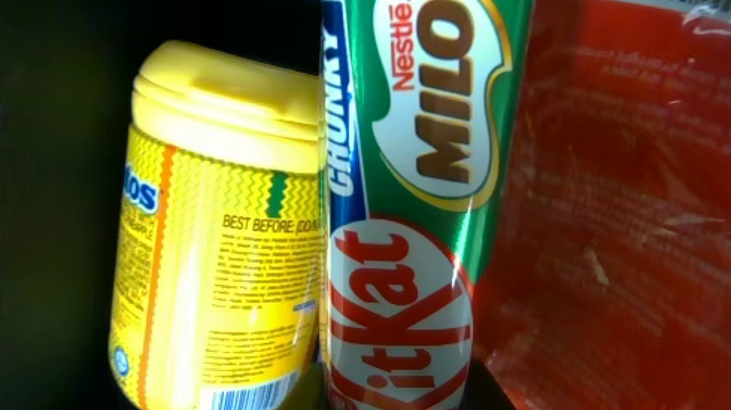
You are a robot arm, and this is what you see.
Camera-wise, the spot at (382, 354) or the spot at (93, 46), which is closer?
The spot at (382, 354)

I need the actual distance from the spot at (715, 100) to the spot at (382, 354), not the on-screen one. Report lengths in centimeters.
Around 5.8 centimeters

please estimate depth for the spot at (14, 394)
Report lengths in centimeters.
Around 10.7 centimeters

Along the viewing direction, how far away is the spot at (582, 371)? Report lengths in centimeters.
Around 8.3 centimeters

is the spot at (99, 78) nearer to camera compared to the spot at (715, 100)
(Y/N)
N

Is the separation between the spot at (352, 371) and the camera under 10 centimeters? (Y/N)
Y

